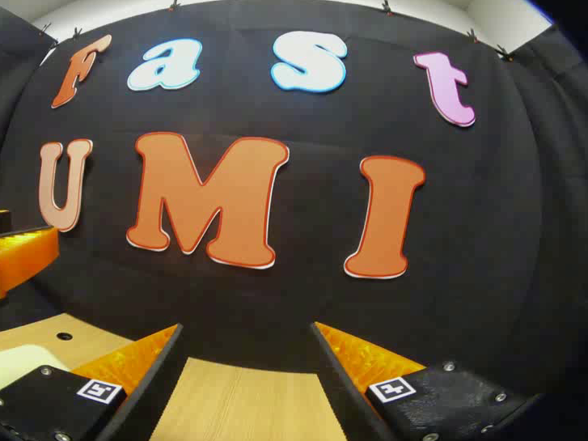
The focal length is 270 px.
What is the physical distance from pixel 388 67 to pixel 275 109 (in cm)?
32.7

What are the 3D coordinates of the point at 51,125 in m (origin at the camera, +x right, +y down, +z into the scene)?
(-0.732, -0.339, 0.484)

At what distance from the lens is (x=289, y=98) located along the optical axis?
517 mm

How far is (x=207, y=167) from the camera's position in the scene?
1.704 feet

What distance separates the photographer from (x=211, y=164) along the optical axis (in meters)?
0.520

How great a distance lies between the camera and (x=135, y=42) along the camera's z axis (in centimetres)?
49.4

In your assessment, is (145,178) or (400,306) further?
(400,306)

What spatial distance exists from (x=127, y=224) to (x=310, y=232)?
16.92 inches

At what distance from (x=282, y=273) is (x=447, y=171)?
47.8 cm

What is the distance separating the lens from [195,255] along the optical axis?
21.36 inches

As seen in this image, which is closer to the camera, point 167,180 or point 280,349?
point 167,180

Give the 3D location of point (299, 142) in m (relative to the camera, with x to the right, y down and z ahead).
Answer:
(0.016, -0.184, 0.524)

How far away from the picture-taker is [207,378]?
1.741ft

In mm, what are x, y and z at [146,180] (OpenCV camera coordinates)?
(-331, -105, 515)

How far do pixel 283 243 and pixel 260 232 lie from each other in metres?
0.056

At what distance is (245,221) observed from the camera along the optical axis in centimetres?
53.2

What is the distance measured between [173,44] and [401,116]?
63.9 centimetres

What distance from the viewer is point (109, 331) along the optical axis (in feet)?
1.860

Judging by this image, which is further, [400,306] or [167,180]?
[400,306]

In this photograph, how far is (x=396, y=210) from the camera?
21.57 inches

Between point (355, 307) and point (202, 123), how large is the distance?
0.594 m
